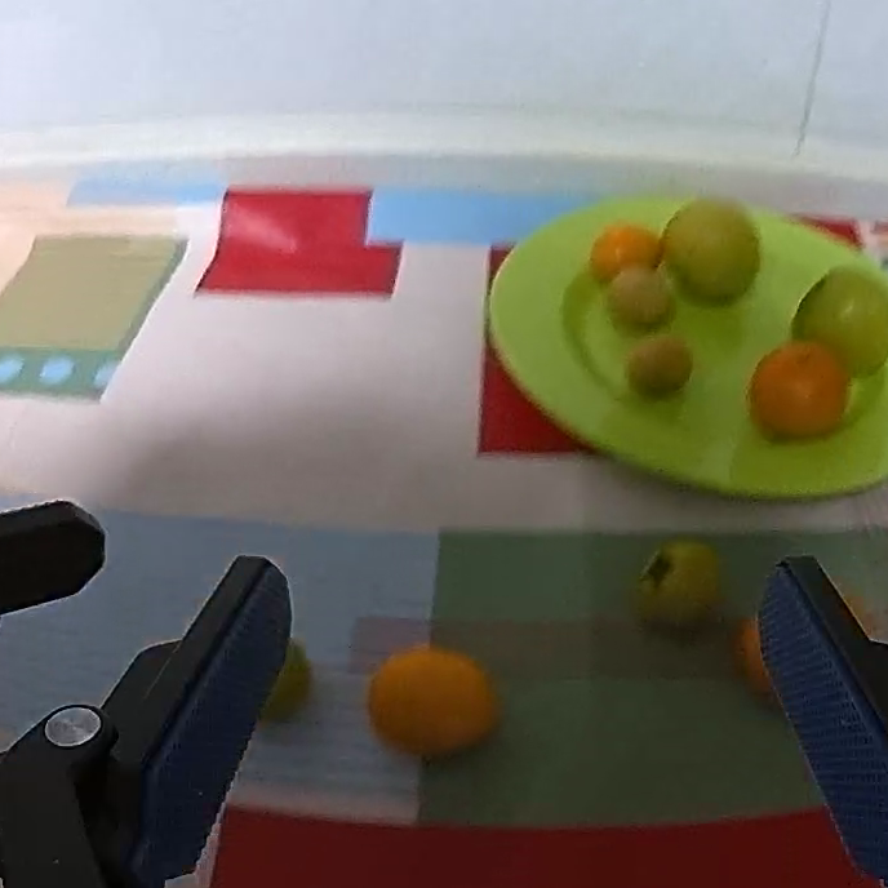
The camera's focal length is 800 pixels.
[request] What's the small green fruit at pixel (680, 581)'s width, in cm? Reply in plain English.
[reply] The estimated width of the small green fruit at pixel (680, 581) is 3 centimetres.
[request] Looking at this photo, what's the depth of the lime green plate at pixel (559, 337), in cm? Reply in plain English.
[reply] The lime green plate at pixel (559, 337) lies at roughly 35 centimetres from the camera.
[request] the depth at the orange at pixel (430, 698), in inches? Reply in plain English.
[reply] The orange at pixel (430, 698) has a depth from the camera of 8 inches.
